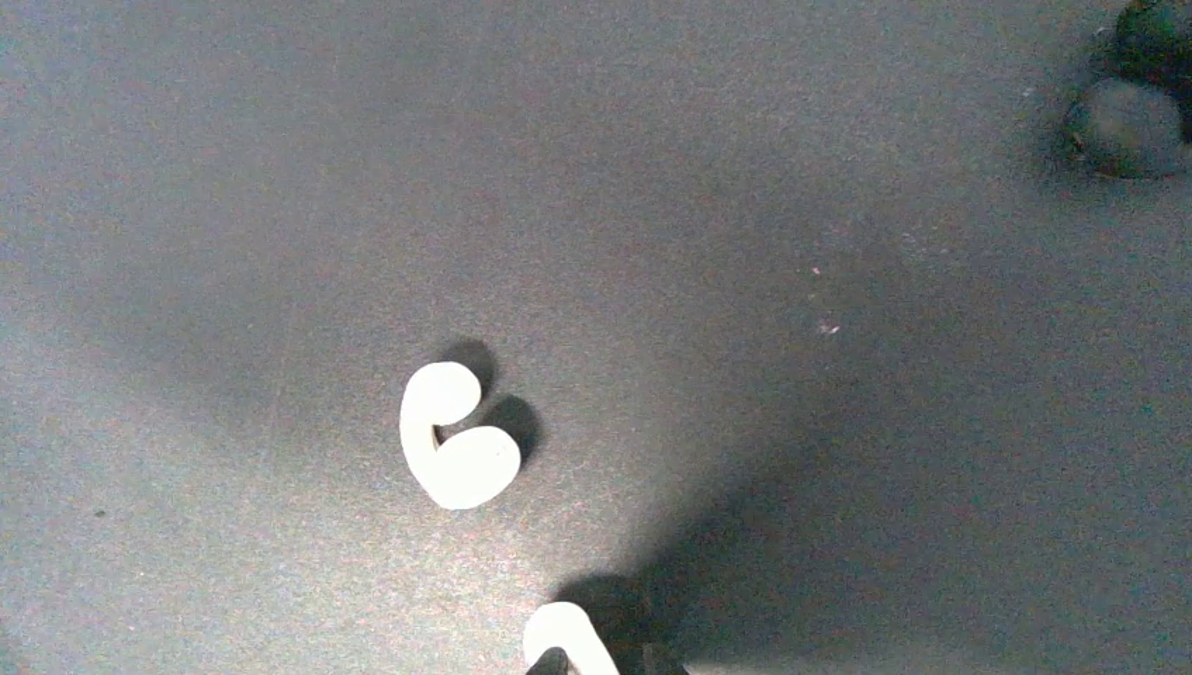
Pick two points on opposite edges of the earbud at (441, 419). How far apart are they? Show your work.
Physical size ≈ 2.8 cm
Endpoints: (414, 374), (489, 499)
Apparent size = √((489 − 414)² + (499 − 374)²) = 146 px
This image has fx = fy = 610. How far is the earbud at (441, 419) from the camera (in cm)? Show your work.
Distance = focal length × physical size ÷ apparent size = 610 × 2.8 ÷ 146 = 11.7 cm
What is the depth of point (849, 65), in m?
0.098
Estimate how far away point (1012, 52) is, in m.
0.091
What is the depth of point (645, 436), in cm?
11.2
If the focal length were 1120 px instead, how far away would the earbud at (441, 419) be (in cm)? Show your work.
Distance = focal length × physical size ÷ apparent size = 1120 × 2.8 ÷ 146 = 21.5 cm
